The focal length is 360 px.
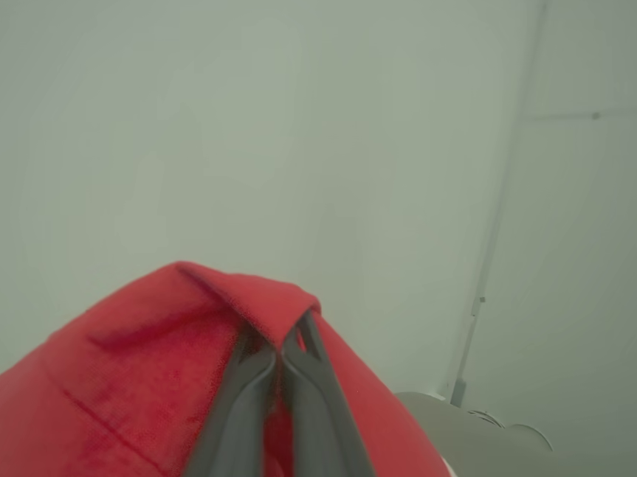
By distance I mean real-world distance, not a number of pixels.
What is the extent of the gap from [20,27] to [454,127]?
0.827 metres

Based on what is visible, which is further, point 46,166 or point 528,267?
point 528,267

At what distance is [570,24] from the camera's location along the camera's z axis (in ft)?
3.113

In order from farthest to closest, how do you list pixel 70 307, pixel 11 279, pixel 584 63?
1. pixel 584 63
2. pixel 70 307
3. pixel 11 279

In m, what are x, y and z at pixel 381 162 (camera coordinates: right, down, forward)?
(0.125, -0.155, 0.785)

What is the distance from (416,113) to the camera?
81.8 cm

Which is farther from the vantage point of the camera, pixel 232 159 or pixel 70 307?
pixel 232 159

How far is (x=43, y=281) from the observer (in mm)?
459

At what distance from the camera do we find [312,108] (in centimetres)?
67.7

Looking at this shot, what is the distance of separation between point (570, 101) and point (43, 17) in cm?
107.8

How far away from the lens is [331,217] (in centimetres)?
74.1

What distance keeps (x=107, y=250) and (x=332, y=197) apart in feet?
1.371

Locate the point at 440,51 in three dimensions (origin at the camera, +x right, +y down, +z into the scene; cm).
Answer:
(24.7, -38.4, 81.7)

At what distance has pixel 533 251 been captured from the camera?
1034mm

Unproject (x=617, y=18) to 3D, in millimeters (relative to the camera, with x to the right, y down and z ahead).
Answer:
(656, -483, 888)

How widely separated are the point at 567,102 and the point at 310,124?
0.683 meters

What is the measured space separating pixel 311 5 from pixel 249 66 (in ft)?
0.499

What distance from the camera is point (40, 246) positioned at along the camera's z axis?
1.476 ft

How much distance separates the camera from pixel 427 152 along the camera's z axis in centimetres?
86.4

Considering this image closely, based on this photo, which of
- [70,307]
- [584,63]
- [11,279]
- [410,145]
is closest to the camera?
[11,279]

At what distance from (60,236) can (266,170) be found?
0.344m

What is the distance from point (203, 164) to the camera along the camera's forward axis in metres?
0.579

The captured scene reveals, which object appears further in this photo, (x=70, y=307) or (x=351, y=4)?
(x=351, y=4)
